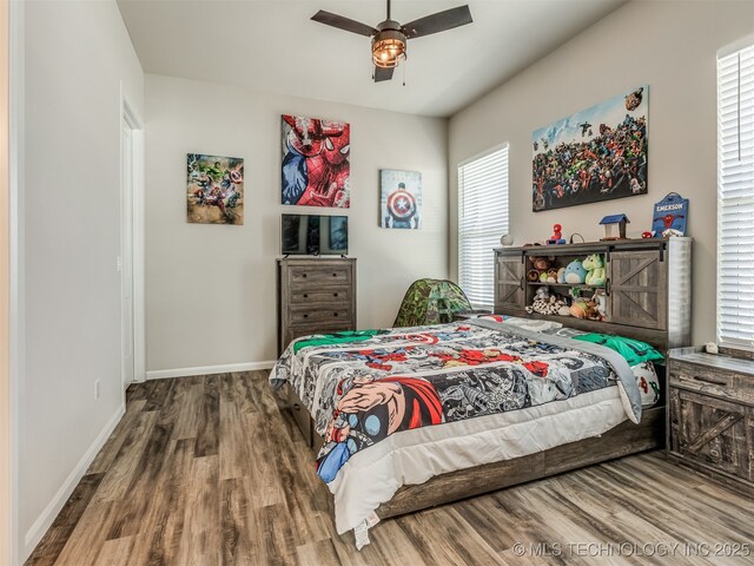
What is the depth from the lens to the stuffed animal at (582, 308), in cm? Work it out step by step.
Opposite edges: (569, 309), (597, 309)
Real span across the line of sight ≈ 23.5 cm
Apparent span = 597 - 569 = 28 px
Focal length ≈ 410 px
Distance from the camera = focal length * real span / apparent span = 410 * 23.5 / 28 = 344.1 cm
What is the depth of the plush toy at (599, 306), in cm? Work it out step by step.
Opposite edges: (599, 288), (601, 320)
Real span across the line of sight ≈ 26.4 cm
Apparent span = sqrt((601 - 599)^2 + (320 - 288)^2) = 32 px
Distance from the camera = focal length * real span / apparent span = 410 * 26.4 / 32 = 338.2 cm
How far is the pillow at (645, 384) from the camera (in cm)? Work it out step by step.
Opposite edges: (642, 362), (654, 405)
Real span across the line of sight ≈ 28.5 cm
Apparent span = sqrt((654 - 642)^2 + (405 - 362)^2) = 45 px
Distance from the camera = focal length * real span / apparent span = 410 * 28.5 / 45 = 259.7 cm
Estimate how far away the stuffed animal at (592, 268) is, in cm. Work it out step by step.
Opposite edges: (593, 253), (593, 286)
Real span across the line of sight ≈ 26.4 cm
Apparent span = 286 - 253 = 33 px
Distance from the camera = focal length * real span / apparent span = 410 * 26.4 / 33 = 328.0 cm
